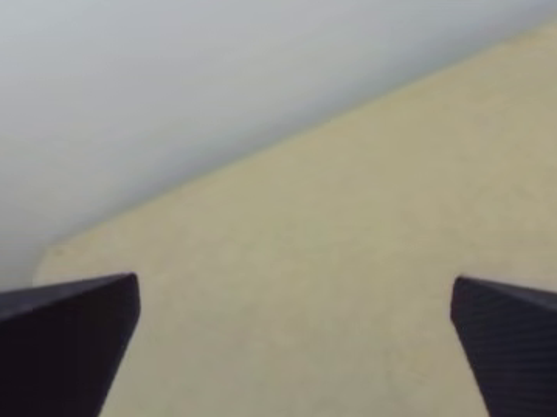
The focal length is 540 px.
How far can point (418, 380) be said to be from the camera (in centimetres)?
23.6

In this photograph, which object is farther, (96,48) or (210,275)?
(96,48)

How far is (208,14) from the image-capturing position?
53.2 centimetres

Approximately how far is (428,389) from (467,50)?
1.623 ft

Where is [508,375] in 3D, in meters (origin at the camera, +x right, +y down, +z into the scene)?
(0.041, 0.031, 0.087)

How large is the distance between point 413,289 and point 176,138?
1.220 feet

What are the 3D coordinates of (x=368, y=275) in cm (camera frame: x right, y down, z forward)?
(5.1, 3.9, 30.2)

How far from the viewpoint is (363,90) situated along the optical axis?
60.0cm

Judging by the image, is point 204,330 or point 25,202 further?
point 25,202

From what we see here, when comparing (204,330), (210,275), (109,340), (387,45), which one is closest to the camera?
(109,340)

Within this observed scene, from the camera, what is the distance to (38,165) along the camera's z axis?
0.56m

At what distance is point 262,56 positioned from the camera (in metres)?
0.56

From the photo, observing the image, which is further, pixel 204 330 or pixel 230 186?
pixel 230 186

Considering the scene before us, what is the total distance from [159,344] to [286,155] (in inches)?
8.21

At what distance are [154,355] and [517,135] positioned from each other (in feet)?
0.92

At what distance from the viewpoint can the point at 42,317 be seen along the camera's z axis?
0.07 meters

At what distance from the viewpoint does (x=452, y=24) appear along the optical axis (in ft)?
1.93

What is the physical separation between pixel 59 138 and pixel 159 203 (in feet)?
0.52

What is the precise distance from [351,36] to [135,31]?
23.7 cm

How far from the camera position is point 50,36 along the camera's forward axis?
0.51m

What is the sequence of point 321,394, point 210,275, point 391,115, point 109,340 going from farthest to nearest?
point 391,115, point 210,275, point 321,394, point 109,340

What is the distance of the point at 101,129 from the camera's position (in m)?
0.56

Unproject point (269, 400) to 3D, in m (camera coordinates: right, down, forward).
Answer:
(-0.005, 0.099, 0.264)
